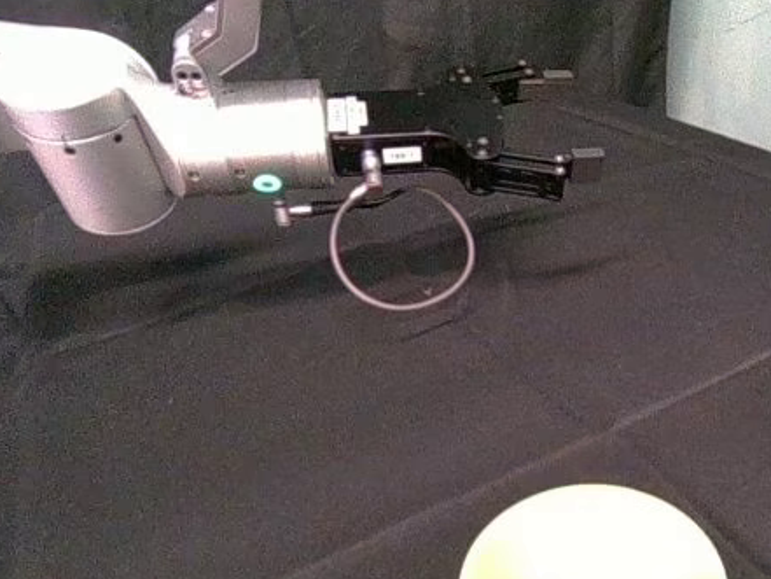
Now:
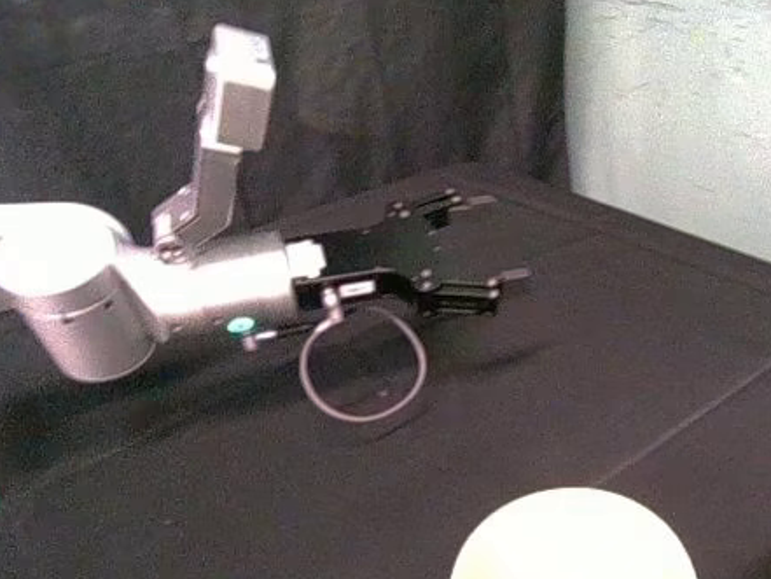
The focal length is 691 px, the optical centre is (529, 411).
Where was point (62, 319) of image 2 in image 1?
[64, 146]
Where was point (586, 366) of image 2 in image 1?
[663, 282]
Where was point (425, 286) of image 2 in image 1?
[480, 153]
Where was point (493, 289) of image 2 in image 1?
[561, 166]
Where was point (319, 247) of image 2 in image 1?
[363, 105]
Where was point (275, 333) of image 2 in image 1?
[310, 208]
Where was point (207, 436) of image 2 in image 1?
[232, 320]
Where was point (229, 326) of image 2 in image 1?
[255, 182]
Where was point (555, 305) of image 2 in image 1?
[634, 220]
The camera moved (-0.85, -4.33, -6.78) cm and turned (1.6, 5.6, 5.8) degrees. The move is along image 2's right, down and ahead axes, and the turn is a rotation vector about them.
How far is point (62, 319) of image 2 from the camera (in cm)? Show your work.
Same point in image 1: (64, 146)
Lens distortion: small
With the camera's turn undone = (64, 146) rotated by (-1.6, -5.6, -5.8) degrees = (-62, 203)
Parallax in x = -62 - 62 = -124 px
Pixels from centre = -62 - 529 = -591 px
Depth = (focal length · move right - pixels from centre · move ahead) / parallax = (691 · (-0.85) - (-591) · (-6.78)) / (-124) = (-587.35 - 4006.98) / (-124) = -4594.33 / (-124) = 37.1 cm
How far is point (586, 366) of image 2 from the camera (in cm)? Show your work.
Same point in image 1: (663, 282)
Lens distortion: small
With the camera's turn undone = (663, 282) rotated by (-1.6, -5.6, -5.8) degrees = (581, 294)
Parallax in y = 294 - 366 = -72 px
Pixels from centre = 294 - 411 = -117 px
Depth = (focal length · move down - pixels from centre · move ahead) / parallax = (691 · (-4.33) - (-117) · (-6.78)) / (-72) = (-2992.03 - 793.26) / (-72) = -3785.29 / (-72) = 52.6 cm
